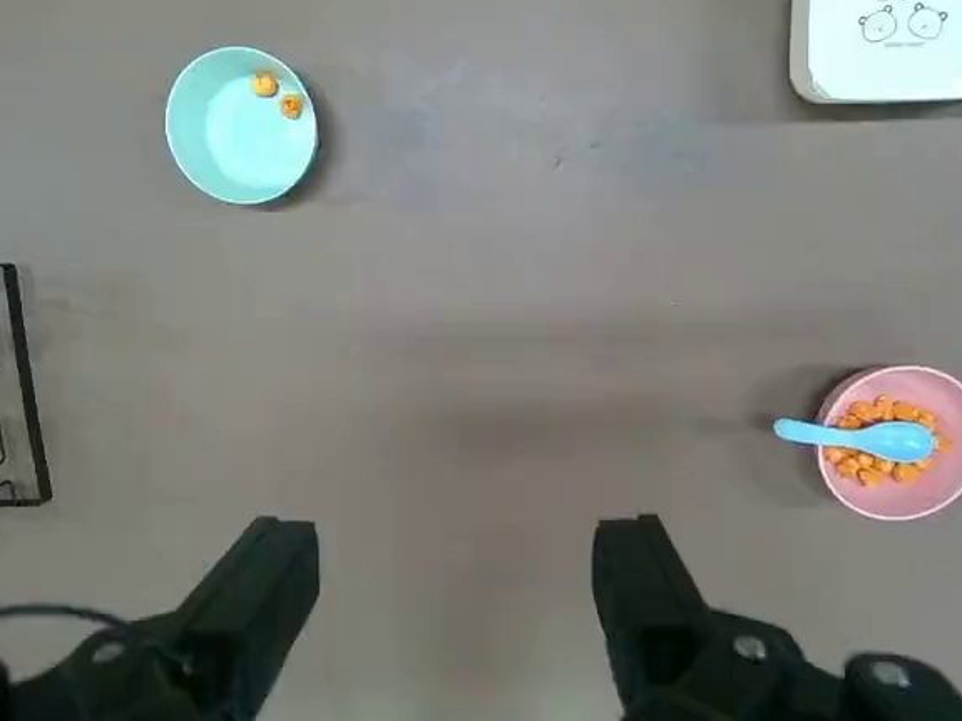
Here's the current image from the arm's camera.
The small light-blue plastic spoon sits 53 centimetres from the camera.
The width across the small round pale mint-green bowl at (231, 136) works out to 12 centimetres.
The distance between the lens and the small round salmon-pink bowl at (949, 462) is 55 centimetres.
